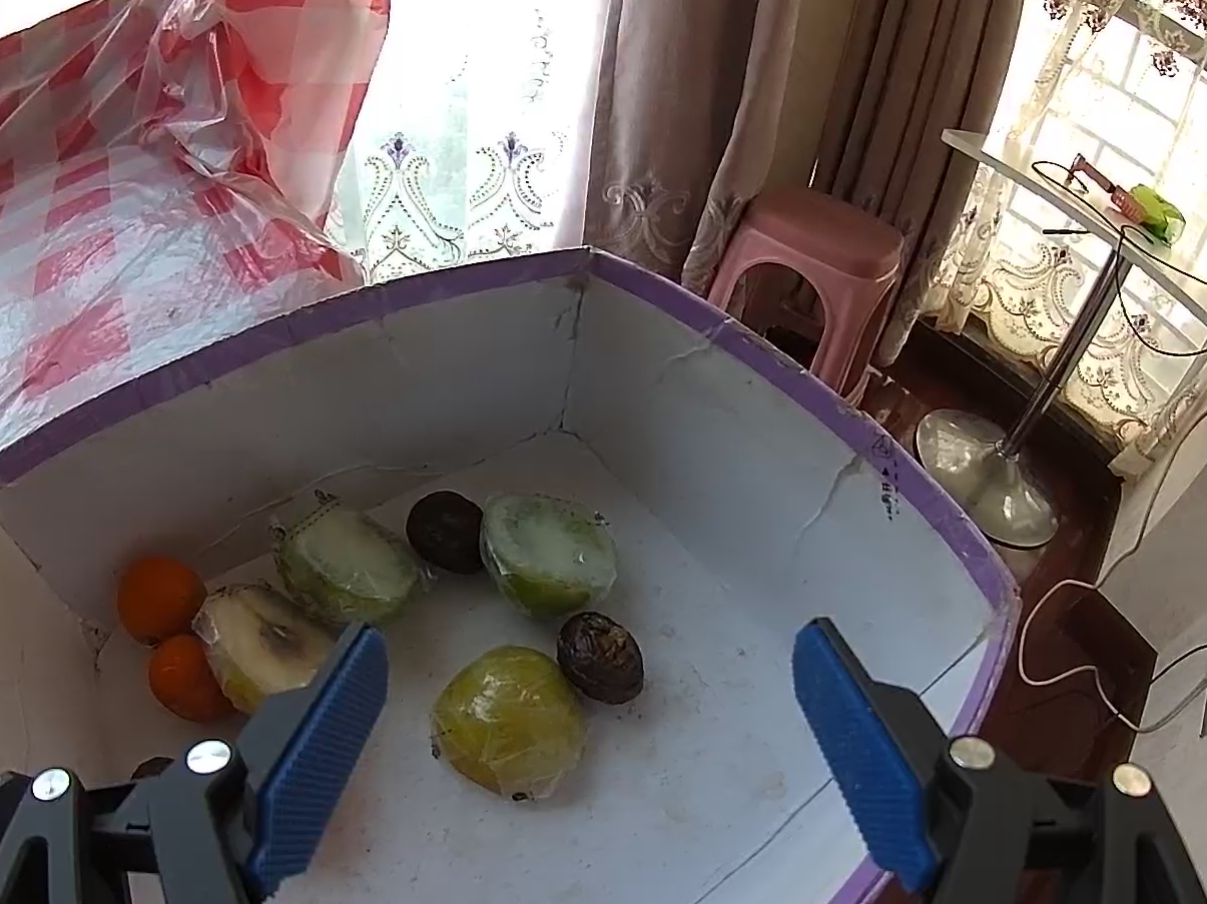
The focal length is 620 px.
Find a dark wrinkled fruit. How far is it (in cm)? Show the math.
Location: (601, 659)
Opposite edges: (564, 623), (636, 695)
Apparent size = √((636 - 564)² + (695 - 623)²) = 102 px
Physical size ≈ 4.1 cm
Depth = focal length × physical size / apparent size = 620 × 4.1 / 102 = 24.9 cm
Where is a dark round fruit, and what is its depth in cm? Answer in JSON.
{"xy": [446, 531], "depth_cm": 26.6}
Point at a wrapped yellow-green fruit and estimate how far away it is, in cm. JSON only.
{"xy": [511, 719], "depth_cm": 21.1}
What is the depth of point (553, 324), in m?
0.295
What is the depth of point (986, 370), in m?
1.380
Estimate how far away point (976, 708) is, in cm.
13.5
